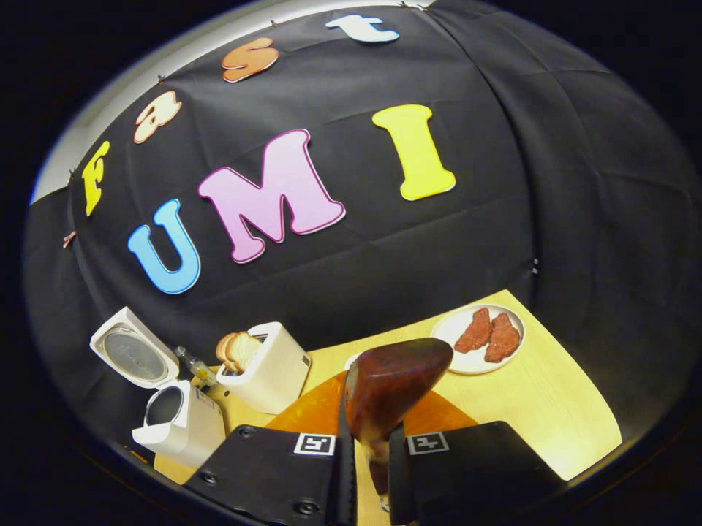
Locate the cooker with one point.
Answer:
(181, 424)

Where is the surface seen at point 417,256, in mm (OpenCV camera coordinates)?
(188, -21, 649)

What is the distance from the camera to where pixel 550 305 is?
622 millimetres

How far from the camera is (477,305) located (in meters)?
0.480

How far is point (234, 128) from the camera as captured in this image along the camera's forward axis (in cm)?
50.7

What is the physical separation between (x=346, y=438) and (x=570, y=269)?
82.0cm

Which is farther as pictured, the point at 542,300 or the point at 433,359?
the point at 542,300

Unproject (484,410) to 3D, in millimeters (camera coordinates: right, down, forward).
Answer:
(213, 276, 263)

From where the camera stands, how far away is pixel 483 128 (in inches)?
20.21

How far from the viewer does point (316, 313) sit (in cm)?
70.2

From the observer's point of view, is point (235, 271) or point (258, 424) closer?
point (258, 424)

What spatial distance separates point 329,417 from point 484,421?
344mm

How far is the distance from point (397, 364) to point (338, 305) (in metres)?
0.641

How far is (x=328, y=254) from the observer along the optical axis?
64.2 centimetres

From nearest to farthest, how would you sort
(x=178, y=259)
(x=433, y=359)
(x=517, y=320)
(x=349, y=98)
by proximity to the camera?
(x=433, y=359)
(x=517, y=320)
(x=349, y=98)
(x=178, y=259)

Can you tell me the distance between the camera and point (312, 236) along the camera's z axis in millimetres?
624

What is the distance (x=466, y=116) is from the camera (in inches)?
19.88

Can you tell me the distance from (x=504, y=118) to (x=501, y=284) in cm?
65.2
